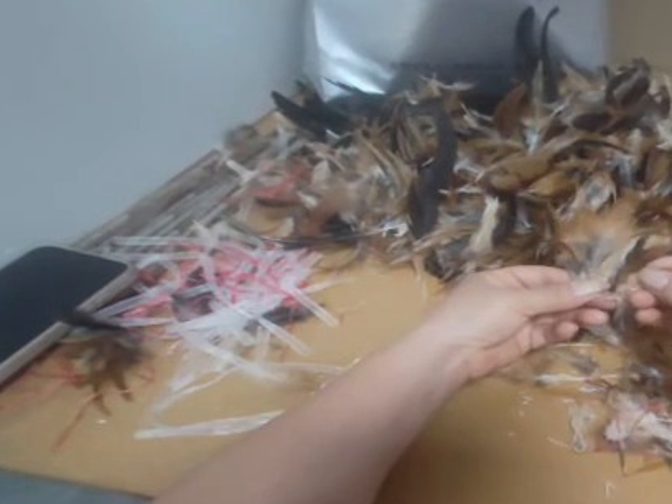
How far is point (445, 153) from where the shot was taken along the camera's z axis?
422 millimetres

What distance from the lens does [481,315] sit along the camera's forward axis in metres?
0.281

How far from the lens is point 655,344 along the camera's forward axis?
328 millimetres

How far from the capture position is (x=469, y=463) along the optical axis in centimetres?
28.0

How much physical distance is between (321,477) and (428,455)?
7.5 cm

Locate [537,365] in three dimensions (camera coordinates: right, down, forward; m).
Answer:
(0.131, 0.098, 0.340)

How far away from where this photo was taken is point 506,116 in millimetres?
469

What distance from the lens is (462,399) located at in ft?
1.068

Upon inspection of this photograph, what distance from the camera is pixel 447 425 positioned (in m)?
0.309

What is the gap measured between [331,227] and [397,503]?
0.300 m

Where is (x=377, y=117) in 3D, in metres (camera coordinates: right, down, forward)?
(0.041, -0.143, 0.514)

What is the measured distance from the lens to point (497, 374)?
0.337m

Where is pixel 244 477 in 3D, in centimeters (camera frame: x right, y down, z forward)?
(-4.8, 14.1, 25.6)

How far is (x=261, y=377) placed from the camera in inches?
14.46
